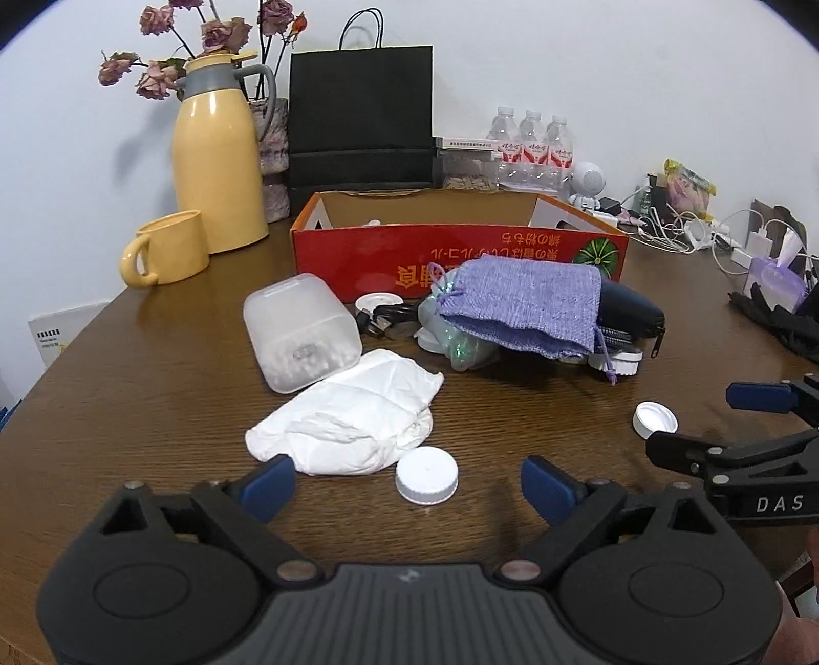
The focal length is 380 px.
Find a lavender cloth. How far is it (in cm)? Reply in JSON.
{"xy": [516, 303], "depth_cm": 21.6}
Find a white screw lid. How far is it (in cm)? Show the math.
Location: (425, 472)
Opposite edges: (395, 475), (457, 475)
Apparent span = 457 − 395 = 62 px
Physical span ≈ 2.9 cm
Distance = focal length × physical span ÷ apparent span = 380 × 2.9 ÷ 62 = 17.8 cm
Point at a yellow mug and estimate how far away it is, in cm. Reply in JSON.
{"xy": [172, 245], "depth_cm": 38.8}
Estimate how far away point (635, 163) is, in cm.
71.5
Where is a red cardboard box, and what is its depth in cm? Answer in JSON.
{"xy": [445, 227], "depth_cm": 30.5}
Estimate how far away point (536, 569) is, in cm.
6.0
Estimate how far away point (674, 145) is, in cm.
67.7
